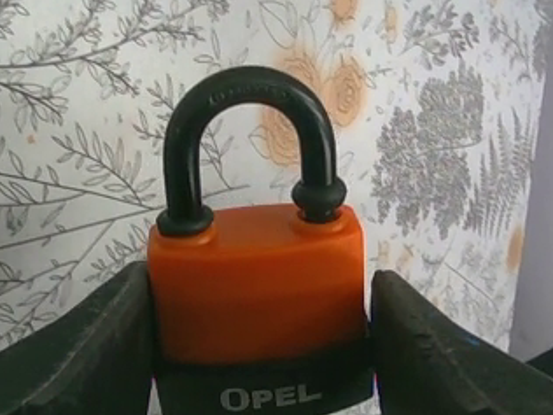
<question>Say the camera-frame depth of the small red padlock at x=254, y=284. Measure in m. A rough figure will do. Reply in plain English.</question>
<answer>The small red padlock at x=254, y=284 is at a depth of 0.13 metres.</answer>
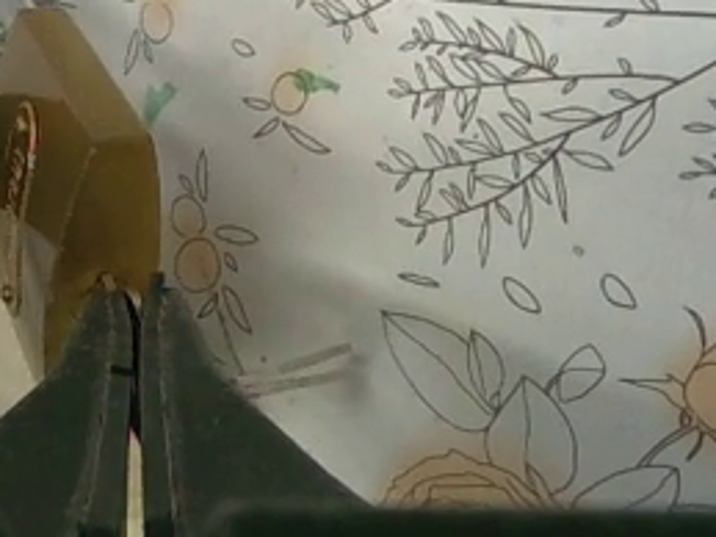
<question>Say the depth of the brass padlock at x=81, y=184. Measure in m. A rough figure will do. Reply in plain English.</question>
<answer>The brass padlock at x=81, y=184 is at a depth of 0.15 metres.</answer>
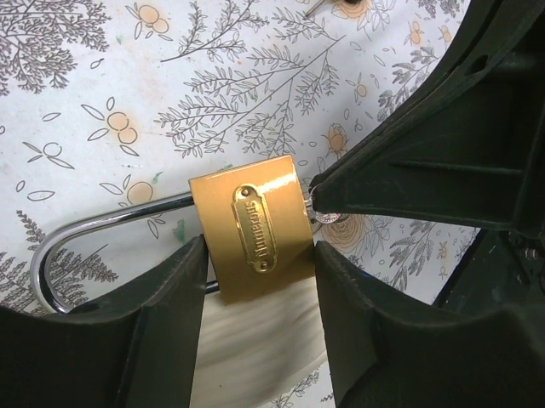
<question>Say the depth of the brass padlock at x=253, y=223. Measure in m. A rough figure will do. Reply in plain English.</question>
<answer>The brass padlock at x=253, y=223 is at a depth of 0.14 metres.</answer>
